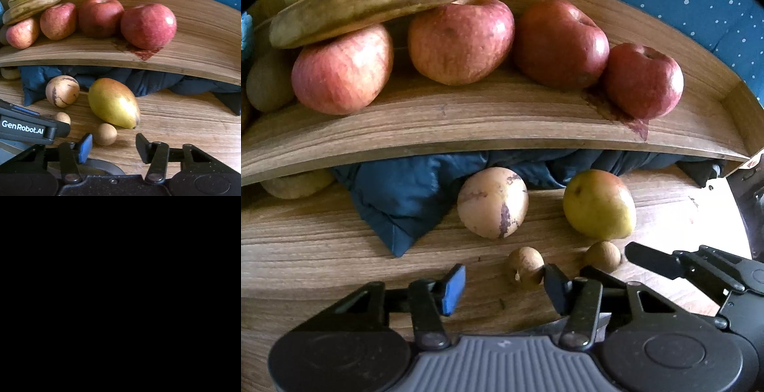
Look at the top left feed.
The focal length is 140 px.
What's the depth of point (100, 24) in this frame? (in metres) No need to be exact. Its depth is about 0.16 m.
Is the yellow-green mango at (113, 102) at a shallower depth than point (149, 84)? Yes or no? Yes
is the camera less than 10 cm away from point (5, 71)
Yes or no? No
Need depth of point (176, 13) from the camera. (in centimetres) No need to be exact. About 19 cm from the camera.
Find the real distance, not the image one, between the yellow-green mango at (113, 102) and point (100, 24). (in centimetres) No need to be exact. roughly 10 cm
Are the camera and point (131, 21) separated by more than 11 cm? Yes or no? Yes
